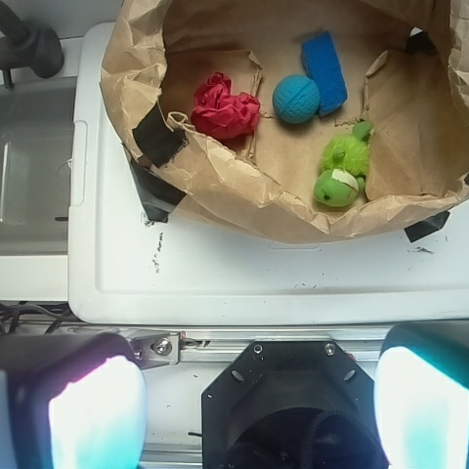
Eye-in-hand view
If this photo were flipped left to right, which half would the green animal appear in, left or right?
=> left
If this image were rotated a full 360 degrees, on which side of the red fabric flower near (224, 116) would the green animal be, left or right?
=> right
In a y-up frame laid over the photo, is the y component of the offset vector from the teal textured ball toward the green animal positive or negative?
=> negative
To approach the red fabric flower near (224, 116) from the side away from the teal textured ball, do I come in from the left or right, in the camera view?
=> left
